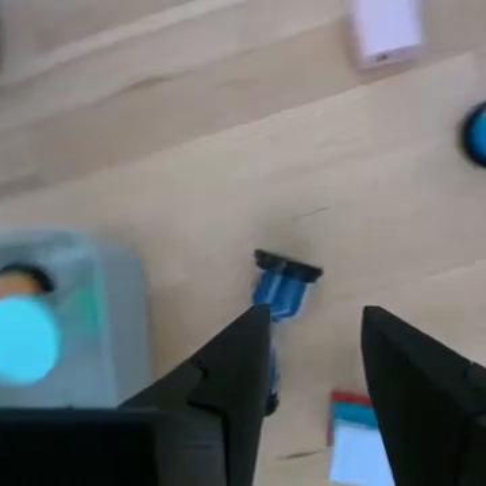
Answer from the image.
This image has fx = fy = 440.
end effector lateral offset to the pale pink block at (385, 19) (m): right 0.06
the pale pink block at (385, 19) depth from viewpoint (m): 0.28
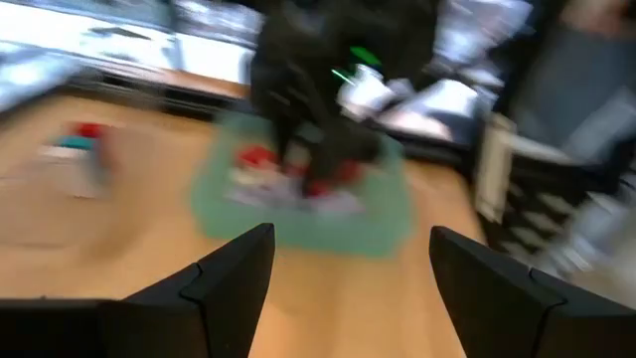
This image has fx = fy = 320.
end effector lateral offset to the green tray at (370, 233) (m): right 0.04
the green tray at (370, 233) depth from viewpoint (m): 0.36
